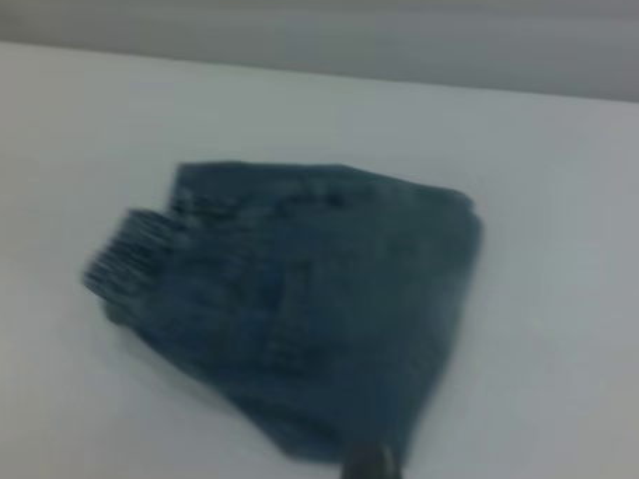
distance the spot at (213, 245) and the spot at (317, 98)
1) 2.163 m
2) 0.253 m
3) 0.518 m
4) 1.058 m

2

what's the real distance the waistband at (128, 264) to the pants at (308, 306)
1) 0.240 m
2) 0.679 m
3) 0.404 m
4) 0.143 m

4

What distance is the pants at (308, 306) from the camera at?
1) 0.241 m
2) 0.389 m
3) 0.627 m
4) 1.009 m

3

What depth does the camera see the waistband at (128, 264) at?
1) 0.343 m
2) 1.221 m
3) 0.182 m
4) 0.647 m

4

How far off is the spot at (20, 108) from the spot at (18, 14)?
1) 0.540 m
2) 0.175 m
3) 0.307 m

2

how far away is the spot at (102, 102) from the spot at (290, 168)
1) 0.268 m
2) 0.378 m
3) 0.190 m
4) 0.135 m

1

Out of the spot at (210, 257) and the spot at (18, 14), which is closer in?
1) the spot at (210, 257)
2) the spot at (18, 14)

1

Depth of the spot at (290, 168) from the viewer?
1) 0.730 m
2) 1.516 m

1

